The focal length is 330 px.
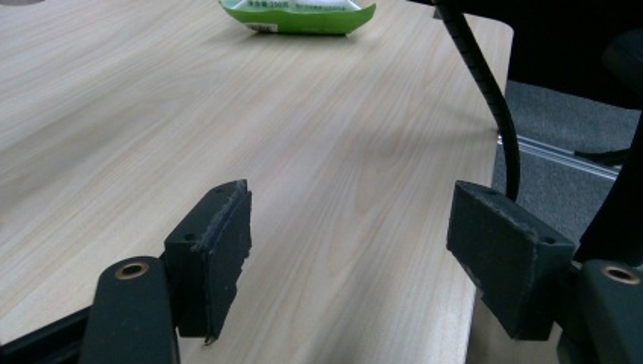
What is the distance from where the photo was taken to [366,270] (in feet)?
0.553

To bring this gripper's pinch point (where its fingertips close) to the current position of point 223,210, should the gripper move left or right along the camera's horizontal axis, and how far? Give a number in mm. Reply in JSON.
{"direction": "left", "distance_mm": 34}

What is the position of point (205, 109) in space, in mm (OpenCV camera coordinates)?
(-88, -55, 250)

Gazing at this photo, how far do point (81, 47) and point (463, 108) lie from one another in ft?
1.136

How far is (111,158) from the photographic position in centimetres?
21.1

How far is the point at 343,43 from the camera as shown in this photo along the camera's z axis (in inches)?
13.25

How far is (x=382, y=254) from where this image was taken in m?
0.175

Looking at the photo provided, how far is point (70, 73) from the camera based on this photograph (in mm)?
273

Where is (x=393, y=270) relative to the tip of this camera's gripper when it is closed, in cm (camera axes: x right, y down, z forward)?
(2.7, 3.8, 5.6)

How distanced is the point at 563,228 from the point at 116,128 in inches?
45.87

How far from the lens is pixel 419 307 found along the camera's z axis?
0.515 ft

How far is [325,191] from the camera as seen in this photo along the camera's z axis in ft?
0.663

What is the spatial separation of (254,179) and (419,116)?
14.1 cm

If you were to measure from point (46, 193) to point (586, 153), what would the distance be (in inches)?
59.40

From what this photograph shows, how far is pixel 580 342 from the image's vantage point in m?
0.063

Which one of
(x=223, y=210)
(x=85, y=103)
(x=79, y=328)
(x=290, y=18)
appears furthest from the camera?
(x=290, y=18)

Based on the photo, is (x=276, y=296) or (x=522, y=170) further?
(x=522, y=170)

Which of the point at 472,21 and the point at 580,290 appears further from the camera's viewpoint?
the point at 472,21

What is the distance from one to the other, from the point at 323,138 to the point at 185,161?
0.308 feet

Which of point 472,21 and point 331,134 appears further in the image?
point 472,21

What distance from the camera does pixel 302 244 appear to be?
176 millimetres

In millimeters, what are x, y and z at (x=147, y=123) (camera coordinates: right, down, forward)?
(-125, -42, 236)

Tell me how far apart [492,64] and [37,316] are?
0.389 m

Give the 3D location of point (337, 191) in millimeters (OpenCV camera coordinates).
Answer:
(10, 6, 203)

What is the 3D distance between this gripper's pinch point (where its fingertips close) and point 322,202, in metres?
0.084

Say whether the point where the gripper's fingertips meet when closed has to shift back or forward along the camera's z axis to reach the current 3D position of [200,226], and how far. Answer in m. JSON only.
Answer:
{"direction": "back", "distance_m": 0.038}

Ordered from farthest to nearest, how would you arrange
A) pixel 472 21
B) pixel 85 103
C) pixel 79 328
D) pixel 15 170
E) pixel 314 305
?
1. pixel 472 21
2. pixel 85 103
3. pixel 15 170
4. pixel 314 305
5. pixel 79 328
